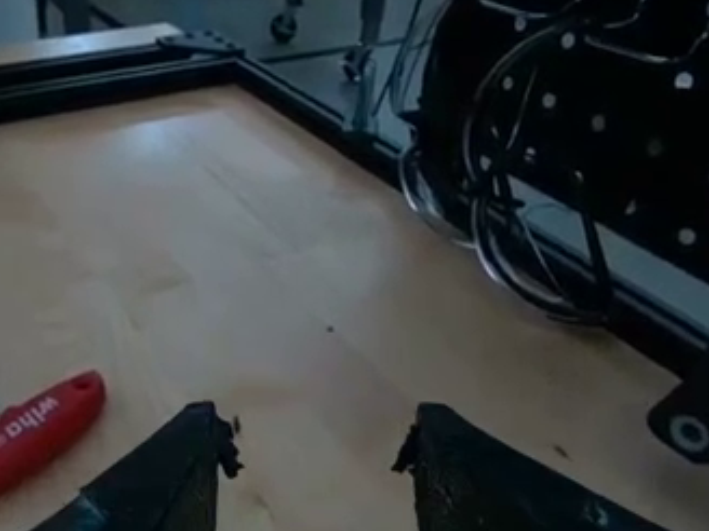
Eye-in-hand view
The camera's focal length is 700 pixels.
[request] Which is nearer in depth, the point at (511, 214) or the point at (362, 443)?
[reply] the point at (362, 443)
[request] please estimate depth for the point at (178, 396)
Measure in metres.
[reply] 0.300 meters
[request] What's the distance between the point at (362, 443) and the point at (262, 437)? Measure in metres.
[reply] 0.042 meters
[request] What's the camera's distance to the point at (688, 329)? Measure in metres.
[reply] 0.362 meters
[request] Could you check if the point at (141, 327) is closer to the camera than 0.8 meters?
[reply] yes
